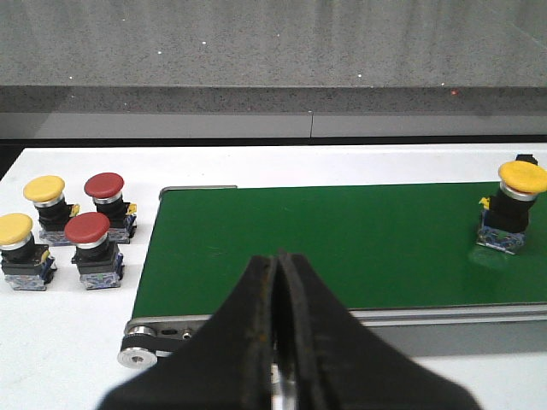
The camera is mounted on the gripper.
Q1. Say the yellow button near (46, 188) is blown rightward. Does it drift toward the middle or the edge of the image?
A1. The middle

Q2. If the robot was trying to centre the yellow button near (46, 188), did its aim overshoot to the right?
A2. Yes

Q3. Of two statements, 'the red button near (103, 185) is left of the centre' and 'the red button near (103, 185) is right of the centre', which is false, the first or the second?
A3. The second

